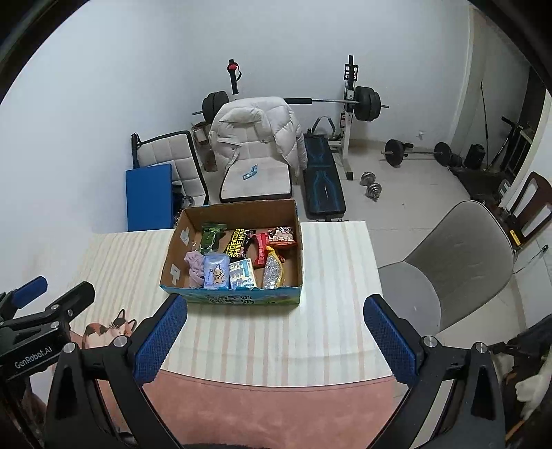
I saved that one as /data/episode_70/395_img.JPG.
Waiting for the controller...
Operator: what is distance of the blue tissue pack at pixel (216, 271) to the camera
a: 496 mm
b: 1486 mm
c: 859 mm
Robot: a
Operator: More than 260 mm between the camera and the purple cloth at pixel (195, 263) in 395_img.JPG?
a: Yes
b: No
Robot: a
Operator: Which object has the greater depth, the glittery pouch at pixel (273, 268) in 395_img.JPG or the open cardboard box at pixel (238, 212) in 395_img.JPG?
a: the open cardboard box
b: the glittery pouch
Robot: a
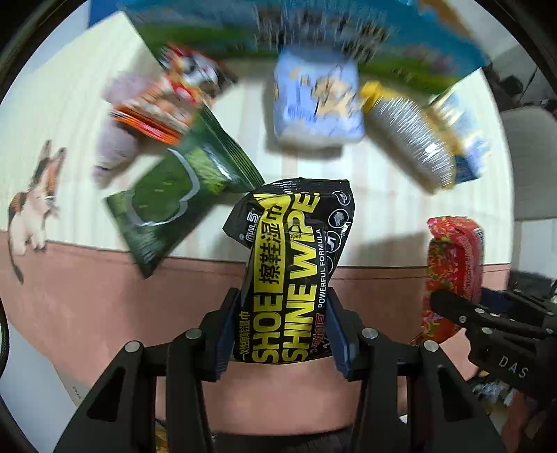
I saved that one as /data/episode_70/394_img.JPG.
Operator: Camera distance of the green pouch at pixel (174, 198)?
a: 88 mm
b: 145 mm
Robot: b
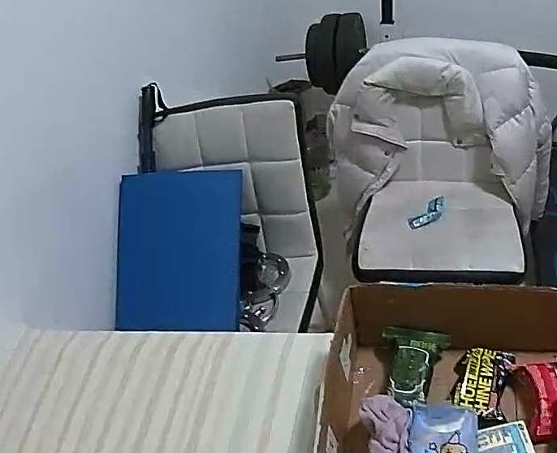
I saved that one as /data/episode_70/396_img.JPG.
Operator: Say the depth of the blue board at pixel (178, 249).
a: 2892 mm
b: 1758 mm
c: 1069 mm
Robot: c
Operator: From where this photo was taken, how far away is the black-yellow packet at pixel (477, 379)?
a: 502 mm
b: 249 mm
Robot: a
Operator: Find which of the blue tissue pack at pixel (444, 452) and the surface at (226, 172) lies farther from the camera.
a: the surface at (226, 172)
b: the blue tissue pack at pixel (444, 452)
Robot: a
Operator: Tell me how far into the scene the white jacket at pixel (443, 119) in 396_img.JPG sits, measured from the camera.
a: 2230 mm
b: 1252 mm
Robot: b
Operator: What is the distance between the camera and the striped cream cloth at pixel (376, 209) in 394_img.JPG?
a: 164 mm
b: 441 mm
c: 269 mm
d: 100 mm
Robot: a
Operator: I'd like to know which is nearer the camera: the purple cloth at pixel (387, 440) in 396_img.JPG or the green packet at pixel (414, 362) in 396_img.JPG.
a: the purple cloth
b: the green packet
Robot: a
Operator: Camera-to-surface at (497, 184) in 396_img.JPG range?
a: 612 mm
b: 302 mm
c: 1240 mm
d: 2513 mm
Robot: c
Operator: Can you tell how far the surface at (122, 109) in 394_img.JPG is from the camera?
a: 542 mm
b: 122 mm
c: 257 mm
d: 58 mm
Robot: b
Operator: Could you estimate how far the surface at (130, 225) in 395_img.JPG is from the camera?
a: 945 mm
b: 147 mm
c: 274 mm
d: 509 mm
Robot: a
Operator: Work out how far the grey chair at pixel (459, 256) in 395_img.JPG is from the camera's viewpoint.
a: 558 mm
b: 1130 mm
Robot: a
